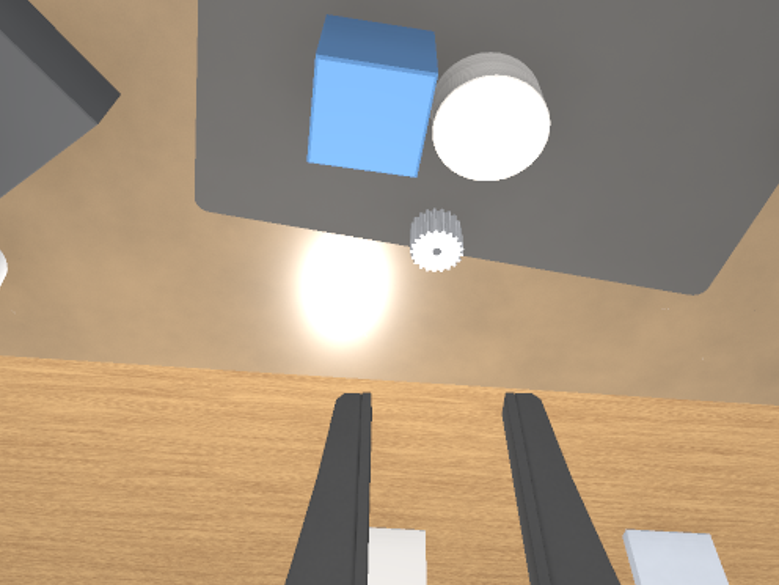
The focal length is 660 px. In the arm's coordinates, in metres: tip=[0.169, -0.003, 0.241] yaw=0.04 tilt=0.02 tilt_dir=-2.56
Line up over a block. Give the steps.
Block: at (371, 96)
Where the gripper would land: (418, 16)
Offset right in the picture ≈ -0.022 m
Offset up in the picture ≈ -0.017 m
Picture right, in the arm's axes = (cos(yaw), sin(yaw)) = (cos(0.04), sin(0.04)) = (0.999, 0.040)
Picture up, in the arm's axes = (-sin(yaw), cos(yaw)) = (-0.040, 0.999)
Move = offset right × picture right + offset up × picture up = -0.022 × (0.999, 0.040) + (-0.017) × (-0.040, 0.999) = (-0.021, -0.018) m
Target = tip + move = (0.169, -0.003) + (-0.021, -0.018) = (0.148, -0.021) m
Distance to move = √((-0.021)² + (-0.018)²) = 0.028 m
Lined up before the move (within 0.02 m)? 0.028 ≥ 0.02, so no
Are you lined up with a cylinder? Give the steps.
Cylinder: at (489, 117)
Where the gripper would land: (418, 16)
Offset right in the picture ≈ 0.034 m
Offset up in the picture ≈ -0.038 m
Picture right, in the arm's axes = (cos(yaw), sin(yaw)) = (cos(0.04), sin(0.04)) = (0.999, 0.040)
Picture up, in the arm's axes = (-sin(yaw), cos(yaw)) = (-0.040, 0.999)
Move = offset right × picture right + offset up × picture up = 0.034 × (0.999, 0.040) + (-0.038) × (-0.040, 0.999) = (0.035, -0.037) m
Target = tip + move = (0.169, -0.003) + (0.035, -0.037) = (0.204, -0.040) m
Distance to move = √(0.035² + (-0.037)²) = 0.051 m
Lined up (within 0.02 m)? 0.051 ≥ 0.02, so no
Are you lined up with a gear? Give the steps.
Gear: at (435, 239)
Where the gripper would land: (418, 16)
Offset right in the picture ≈ 0.012 m
Offset up in the picture ≈ -0.119 m
Picture right, in the arm's axes = (cos(yaw), sin(yaw)) = (cos(0.04), sin(0.04)) = (0.999, 0.040)
Picture up, in the arm's axes = (-sin(yaw), cos(yaw)) = (-0.040, 0.999)
Move = offset right × picture right + offset up × picture up = 0.012 × (0.999, 0.040) + (-0.119) × (-0.040, 0.999) = (0.017, -0.118) m
Target = tip + move = (0.169, -0.003) + (0.017, -0.118) = (0.186, -0.121) m
Distance to move = √(0.017² + (-0.118)²) = 0.119 m
Lined up (within 0.02 m)? 0.119 ≥ 0.02, so no
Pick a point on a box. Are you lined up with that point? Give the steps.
Box: at (2, 91)
Where the gripper would land: (418, 16)
Offset right in the picture ≈ -0.195 m
Offset up in the picture ≈ -0.025 m
Picture right, in the arm's axes = (cos(yaw), sin(yaw)) = (cos(0.04), sin(0.04)) = (0.999, 0.040)
Picture up, in the arm's axes = (-sin(yaw), cos(yaw)) = (-0.040, 0.999)
Move = offset right × picture right + offset up × picture up = -0.195 × (0.999, 0.040) + (-0.025) × (-0.040, 0.999) = (-0.194, -0.033) m
Target = tip + move = (0.169, -0.003) + (-0.194, -0.033) = (-0.025, -0.036) m
Distance to move = √((-0.194)² + (-0.033)²) = 0.197 m
Lined up (within 0.02 m)? 0.197 ≥ 0.02, so no
